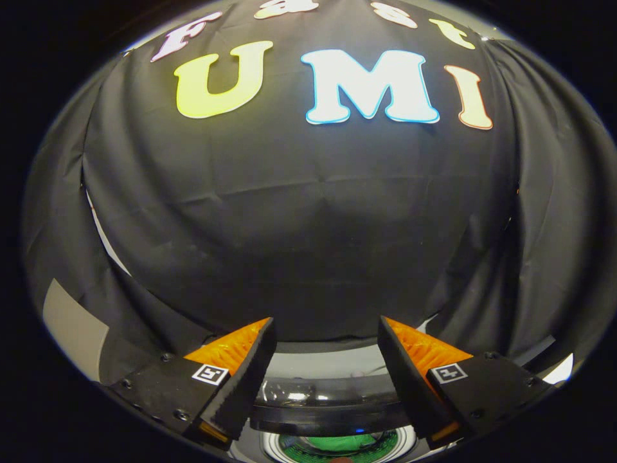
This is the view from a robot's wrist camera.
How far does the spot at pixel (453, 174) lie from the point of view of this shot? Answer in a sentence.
The spot at pixel (453, 174) lies at roughly 0.524 m from the camera.
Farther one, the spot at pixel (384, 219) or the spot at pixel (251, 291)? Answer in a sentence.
In this photo, of the spot at pixel (384, 219) and the spot at pixel (251, 291), the more distant one is the spot at pixel (251, 291).
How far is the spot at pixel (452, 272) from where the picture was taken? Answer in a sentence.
The depth of the spot at pixel (452, 272) is 0.804 m.
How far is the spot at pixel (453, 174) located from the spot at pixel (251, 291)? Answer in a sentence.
From the spot at pixel (453, 174) to the spot at pixel (251, 291) it is 0.854 m.
